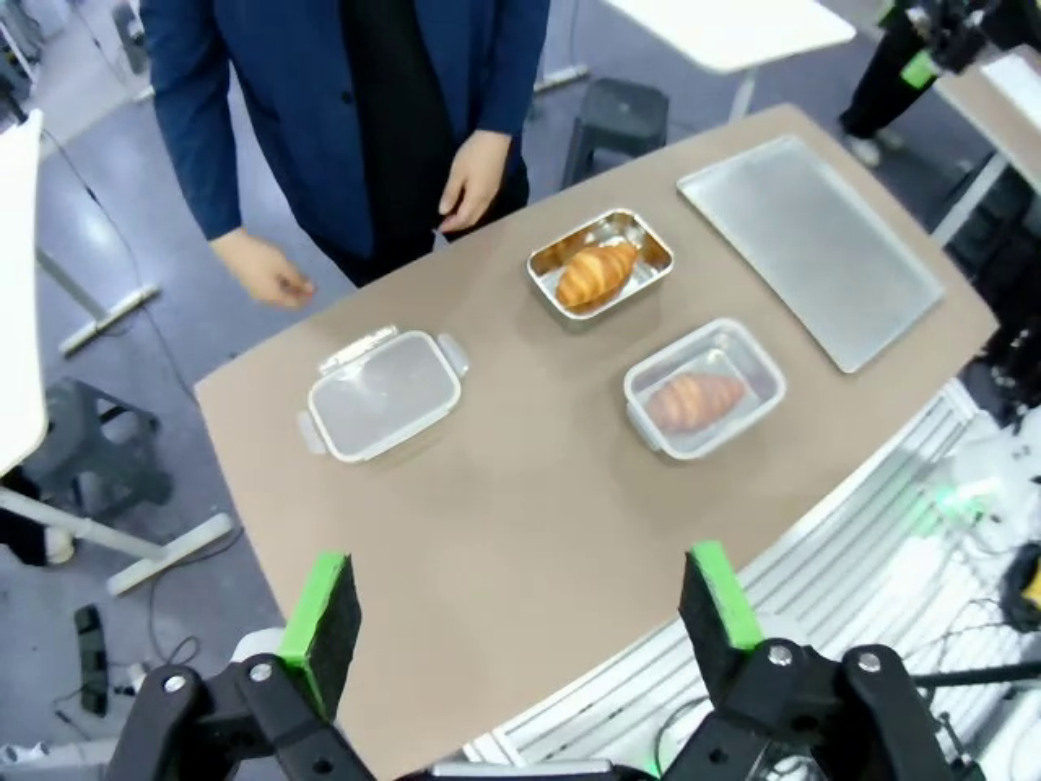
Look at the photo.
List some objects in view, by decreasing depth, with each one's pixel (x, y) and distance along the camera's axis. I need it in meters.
1. gray plastic stool: [625, 117]; 1.615 m
2. black power strip: [91, 646]; 1.392 m
3. gray plastic stool: [91, 430]; 1.275 m
4. white table: [719, 36]; 1.097 m
5. metal tray: [856, 287]; 0.821 m
6. metal food container: [544, 267]; 0.806 m
7. croissant: [592, 275]; 0.775 m
8. metal food container: [719, 347]; 0.758 m
9. clear plastic lid: [368, 405]; 0.747 m
10. croissant: [688, 402]; 0.736 m

